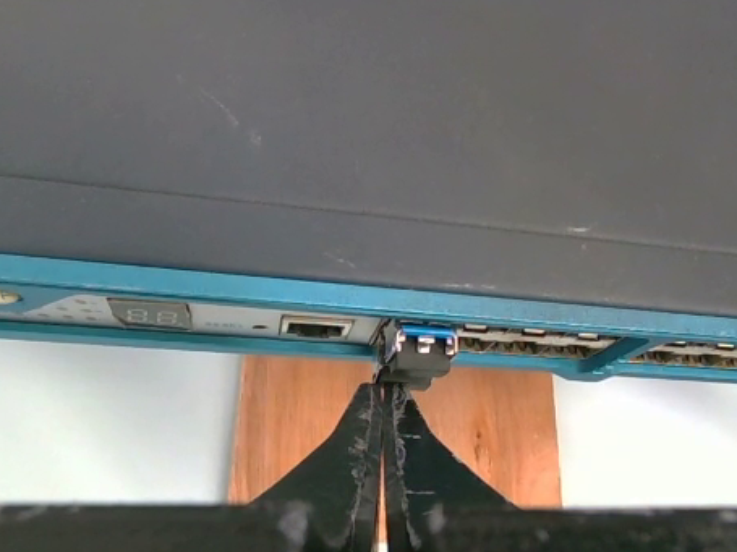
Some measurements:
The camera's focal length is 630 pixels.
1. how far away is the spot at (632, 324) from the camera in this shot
~134 mm
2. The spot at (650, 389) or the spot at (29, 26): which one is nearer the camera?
the spot at (29, 26)
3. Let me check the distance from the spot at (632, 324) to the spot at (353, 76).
~83 mm
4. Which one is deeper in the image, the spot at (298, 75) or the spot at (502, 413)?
the spot at (502, 413)
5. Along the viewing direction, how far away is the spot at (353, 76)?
~146 mm
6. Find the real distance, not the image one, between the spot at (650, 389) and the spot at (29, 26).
~458 mm
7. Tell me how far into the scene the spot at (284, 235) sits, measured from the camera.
~127 mm
